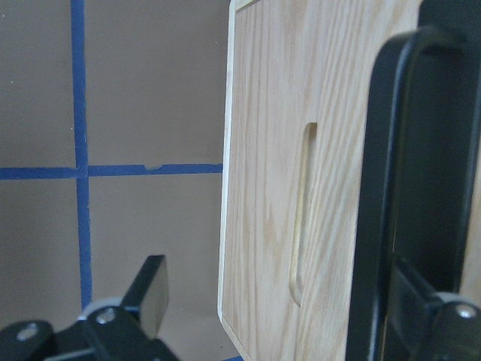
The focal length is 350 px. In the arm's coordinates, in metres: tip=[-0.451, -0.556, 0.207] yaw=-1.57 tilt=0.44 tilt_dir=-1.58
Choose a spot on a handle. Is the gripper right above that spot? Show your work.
Handle: pixel (391, 80)
Going straight down, the gripper lands at: (172, 180)
Gap right in the picture: about 0.026 m
Gap up in the picture: about 0.078 m
Picture right, in the arm's axes = (cos(yaw), sin(yaw)) = (cos(-1.57), sin(-1.57)) = (0.001, -1.000)
Picture up, in the arm's axes = (-sin(yaw), cos(yaw)) = (1.000, 0.001)
Move = gap right * picture right + gap up * picture up = 0.026 * (0.001, -1.000) + 0.078 * (1.000, 0.001) = (0.078, -0.026) m
Target = tip + move = (-0.451, -0.556) + (0.078, -0.026) = (-0.373, -0.582) m
Distance to move = sqrt(0.078^2 + (-0.026)^2) = 0.082 m
Lined up (within 0.02 m)? 0.082 >= 0.02, so no
